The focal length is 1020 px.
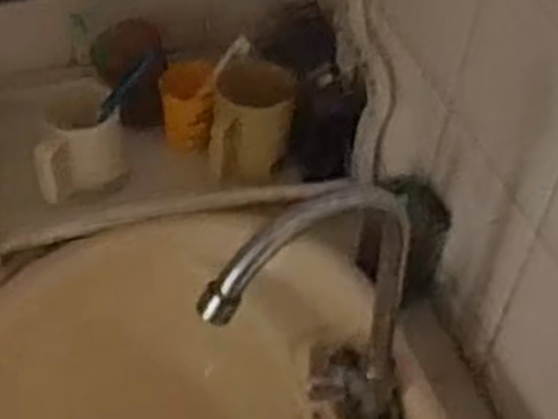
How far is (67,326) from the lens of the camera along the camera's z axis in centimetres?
93.3

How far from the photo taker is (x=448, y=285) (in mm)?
923

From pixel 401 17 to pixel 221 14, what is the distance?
9.91 inches

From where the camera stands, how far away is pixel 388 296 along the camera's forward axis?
729 millimetres

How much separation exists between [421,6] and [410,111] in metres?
0.101

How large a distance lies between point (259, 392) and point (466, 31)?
1.212 feet

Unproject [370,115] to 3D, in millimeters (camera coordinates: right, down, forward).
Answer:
(87, -91, 994)

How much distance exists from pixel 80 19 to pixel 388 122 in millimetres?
334

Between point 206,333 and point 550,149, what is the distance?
36.2 cm

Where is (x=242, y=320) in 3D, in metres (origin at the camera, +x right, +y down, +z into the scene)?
(-0.034, 0.103, 0.944)

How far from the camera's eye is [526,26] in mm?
745

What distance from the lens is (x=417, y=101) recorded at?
0.919 metres

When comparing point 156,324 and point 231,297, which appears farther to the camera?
point 156,324

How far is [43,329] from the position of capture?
3.036 feet

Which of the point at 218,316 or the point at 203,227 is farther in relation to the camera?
the point at 203,227

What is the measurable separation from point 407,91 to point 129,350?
0.348m

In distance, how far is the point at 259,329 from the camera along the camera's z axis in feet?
3.085

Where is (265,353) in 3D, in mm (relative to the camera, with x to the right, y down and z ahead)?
(-13, 132, 940)

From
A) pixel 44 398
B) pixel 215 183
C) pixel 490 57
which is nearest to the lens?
pixel 490 57

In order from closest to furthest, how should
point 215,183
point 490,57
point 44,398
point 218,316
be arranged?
point 218,316 < point 490,57 < point 44,398 < point 215,183

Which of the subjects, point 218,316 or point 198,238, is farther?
point 198,238

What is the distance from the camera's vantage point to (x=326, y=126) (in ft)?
3.271

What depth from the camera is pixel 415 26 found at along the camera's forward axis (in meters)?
0.885
